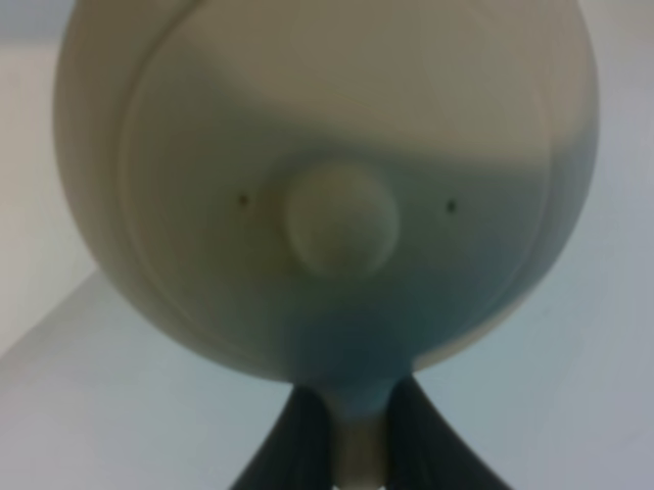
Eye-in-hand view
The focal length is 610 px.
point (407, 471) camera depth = 88mm.
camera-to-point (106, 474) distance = 295mm.
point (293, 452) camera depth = 88mm.
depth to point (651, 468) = 270mm.
